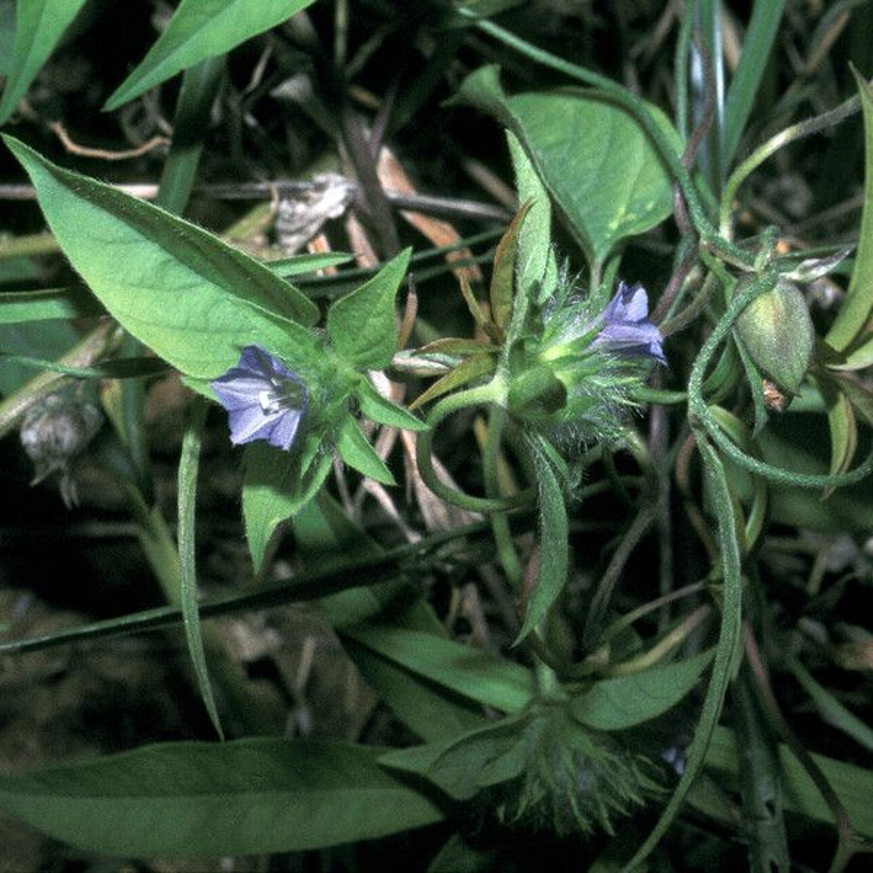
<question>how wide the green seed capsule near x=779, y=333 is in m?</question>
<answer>Maybe 0.008 m.</answer>
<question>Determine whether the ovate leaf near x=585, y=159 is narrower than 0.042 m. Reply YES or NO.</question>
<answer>YES.</answer>
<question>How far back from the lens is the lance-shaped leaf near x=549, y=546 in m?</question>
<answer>The lance-shaped leaf near x=549, y=546 sits about 0.175 m away.</answer>
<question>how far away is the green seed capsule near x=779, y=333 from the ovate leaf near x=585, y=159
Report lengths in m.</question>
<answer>I'd say 0.052 m.</answer>
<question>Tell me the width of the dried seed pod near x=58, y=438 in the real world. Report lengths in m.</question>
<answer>It's about 0.009 m across.</answer>
